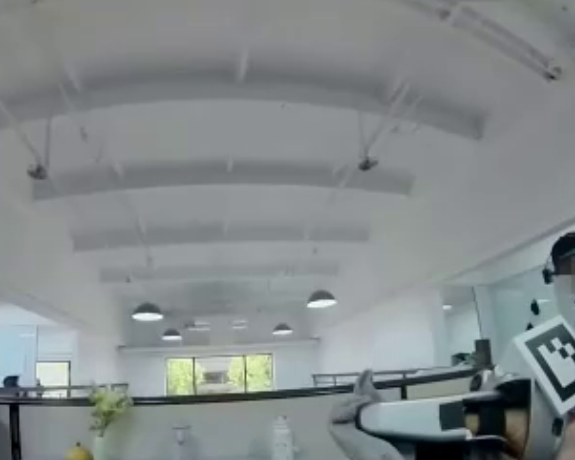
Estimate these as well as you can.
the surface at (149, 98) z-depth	248 cm
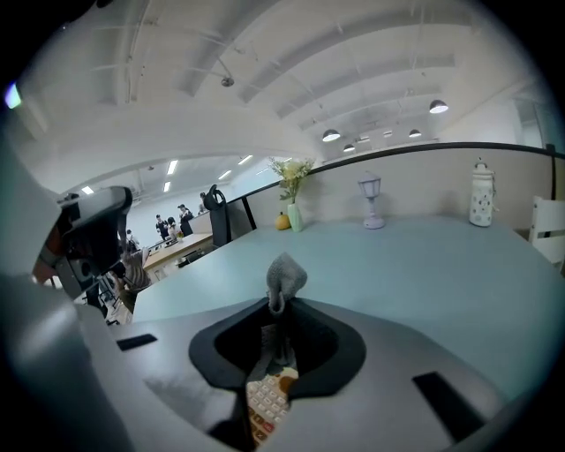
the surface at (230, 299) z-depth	26 cm
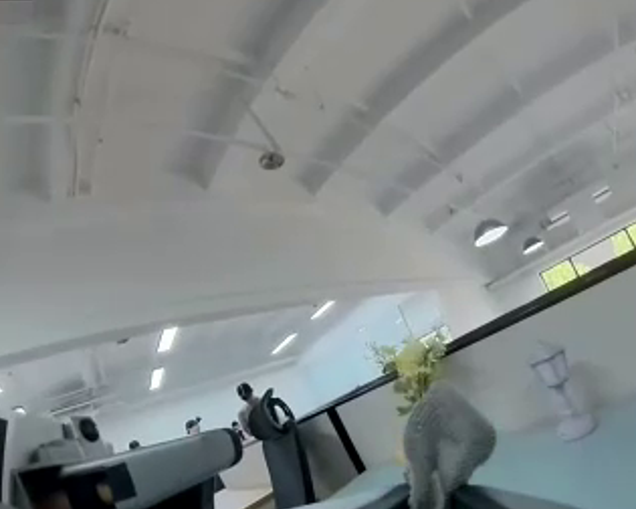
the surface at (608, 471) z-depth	19 cm
